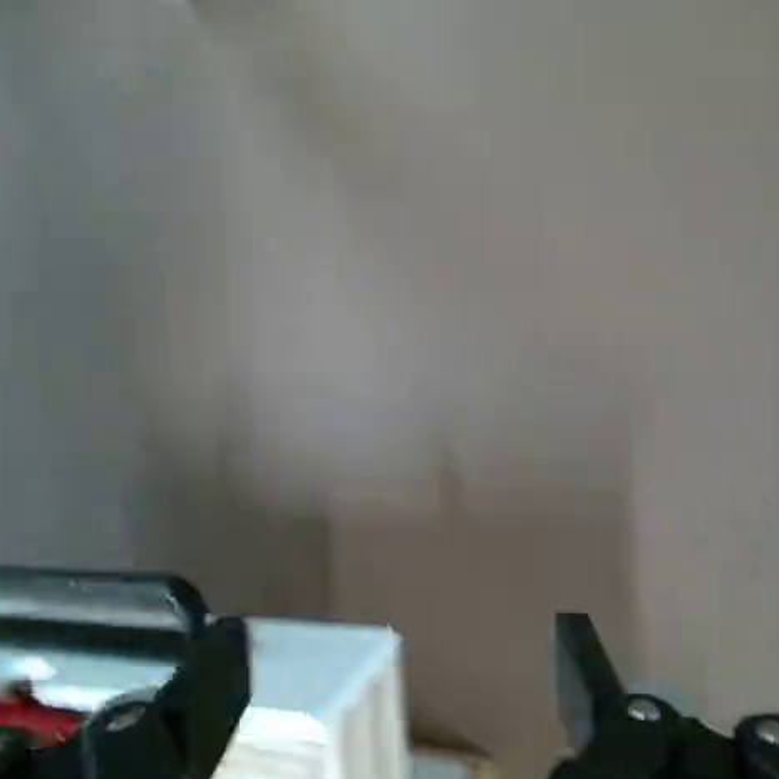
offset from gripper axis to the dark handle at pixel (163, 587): Left: 4.9 inches, down: 2.0 inches.
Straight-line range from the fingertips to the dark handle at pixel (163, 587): 7.8 inches.
